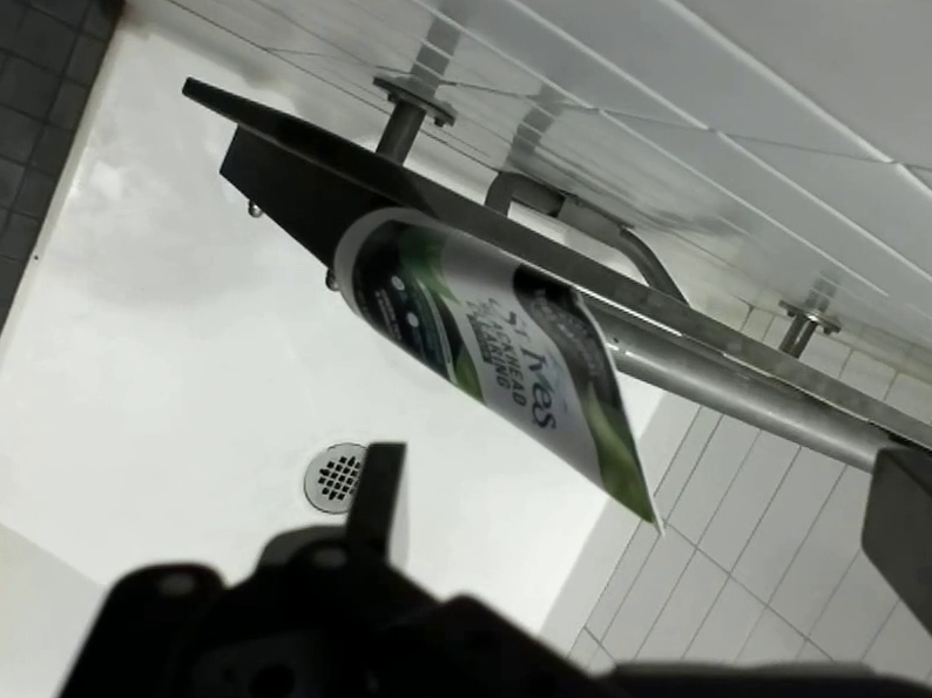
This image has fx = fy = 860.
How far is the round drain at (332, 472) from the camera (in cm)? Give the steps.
True size ≈ 10.8 cm
Endpoints: (321, 510), (341, 444)
Size in the image = sqrt((341 - 321)^2 + (510 - 444)^2) = 69 px
Distance from the camera = focal length * true size / size in the image = 860 * 10.8 / 69 = 134.6 cm
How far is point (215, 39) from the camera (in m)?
0.951
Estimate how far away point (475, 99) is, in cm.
50.6
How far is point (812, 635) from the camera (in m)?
1.122
